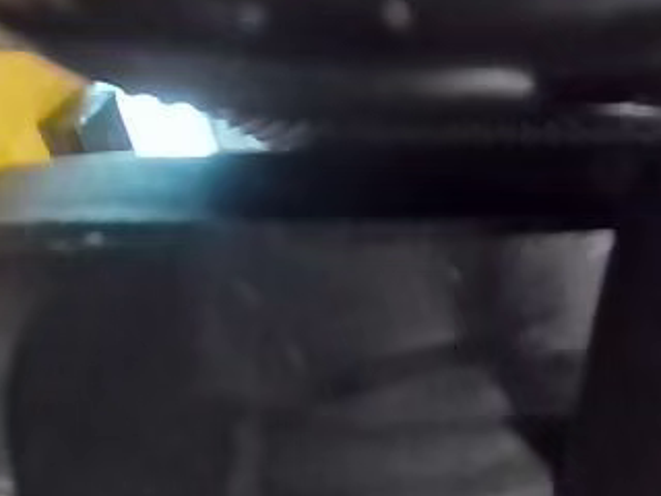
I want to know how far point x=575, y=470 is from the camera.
0.066 m
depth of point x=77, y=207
0.072 m
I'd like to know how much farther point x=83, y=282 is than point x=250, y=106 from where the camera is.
0.035 m
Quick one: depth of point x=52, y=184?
0.075 m
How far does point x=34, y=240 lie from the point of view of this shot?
0.073 m
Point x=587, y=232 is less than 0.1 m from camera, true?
Yes
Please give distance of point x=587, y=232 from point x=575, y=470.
0.028 m
